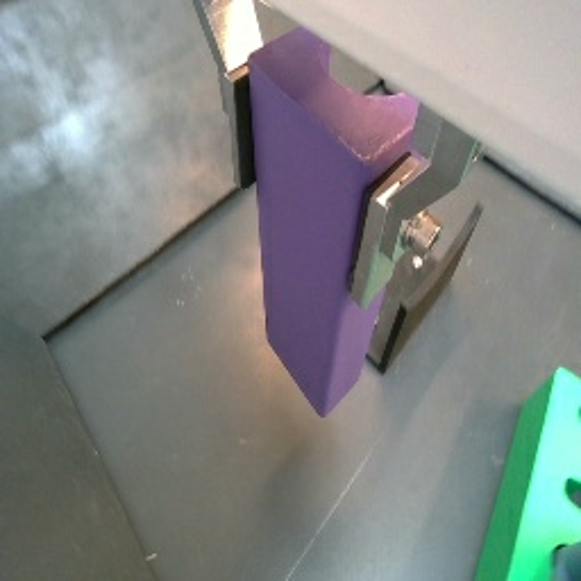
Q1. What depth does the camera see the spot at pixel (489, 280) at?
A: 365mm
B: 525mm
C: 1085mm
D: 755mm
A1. A: 365mm

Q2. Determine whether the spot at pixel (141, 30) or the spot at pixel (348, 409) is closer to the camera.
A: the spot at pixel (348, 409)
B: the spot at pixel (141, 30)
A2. A: the spot at pixel (348, 409)

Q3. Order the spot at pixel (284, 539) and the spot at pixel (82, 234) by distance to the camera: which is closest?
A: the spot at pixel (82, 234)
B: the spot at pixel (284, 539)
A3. B: the spot at pixel (284, 539)

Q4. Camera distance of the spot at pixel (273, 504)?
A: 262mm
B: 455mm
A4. A: 262mm

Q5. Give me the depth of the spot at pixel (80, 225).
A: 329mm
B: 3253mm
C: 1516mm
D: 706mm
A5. A: 329mm

